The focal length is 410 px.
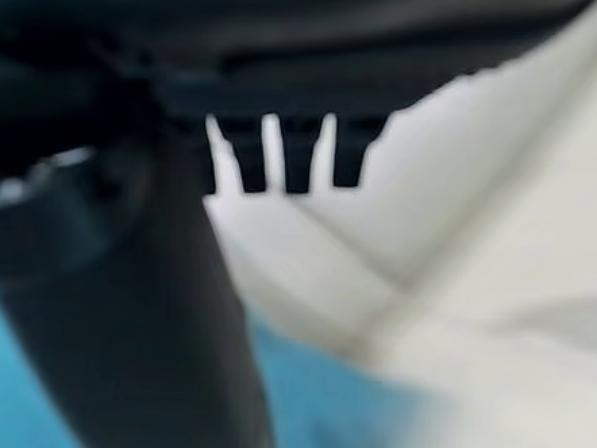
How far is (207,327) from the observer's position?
0.079 meters

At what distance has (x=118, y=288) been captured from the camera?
68 mm

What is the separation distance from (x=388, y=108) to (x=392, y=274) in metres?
0.339

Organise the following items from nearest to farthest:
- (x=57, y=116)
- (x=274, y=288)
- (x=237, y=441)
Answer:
(x=57, y=116)
(x=237, y=441)
(x=274, y=288)

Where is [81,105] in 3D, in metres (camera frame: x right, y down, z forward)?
(-0.031, -0.017, 0.058)

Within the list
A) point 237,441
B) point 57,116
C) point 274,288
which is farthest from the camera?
point 274,288

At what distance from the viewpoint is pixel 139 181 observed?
63 millimetres

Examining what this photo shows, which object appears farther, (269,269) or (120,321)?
(269,269)

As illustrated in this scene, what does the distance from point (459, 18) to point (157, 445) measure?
0.098 metres

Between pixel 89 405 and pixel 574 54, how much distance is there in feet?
1.667

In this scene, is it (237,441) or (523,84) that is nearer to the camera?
(237,441)

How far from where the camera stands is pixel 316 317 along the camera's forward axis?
15.13 inches

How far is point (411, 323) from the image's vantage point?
0.387 m

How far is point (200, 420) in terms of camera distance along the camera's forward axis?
88mm

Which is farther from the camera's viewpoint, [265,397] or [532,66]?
[532,66]

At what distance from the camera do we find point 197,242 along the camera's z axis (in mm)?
74

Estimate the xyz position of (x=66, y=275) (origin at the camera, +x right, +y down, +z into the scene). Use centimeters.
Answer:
(-3.6, 0.8, 6.5)

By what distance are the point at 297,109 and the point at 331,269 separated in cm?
33.4

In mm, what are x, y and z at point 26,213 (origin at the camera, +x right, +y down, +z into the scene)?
(-39, -2, 58)

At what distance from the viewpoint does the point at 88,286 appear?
0.218 ft

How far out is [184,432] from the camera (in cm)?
9.0

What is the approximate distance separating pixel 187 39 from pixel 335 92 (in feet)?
0.076
